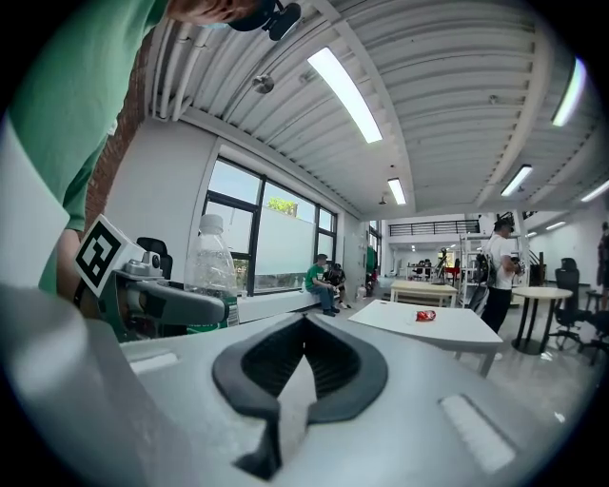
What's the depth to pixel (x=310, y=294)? 2.97 m.
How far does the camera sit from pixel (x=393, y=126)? 1.27 m.
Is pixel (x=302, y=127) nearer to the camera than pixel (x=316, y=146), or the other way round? Pixel (x=302, y=127).
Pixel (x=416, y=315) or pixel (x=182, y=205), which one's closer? Pixel (x=416, y=315).
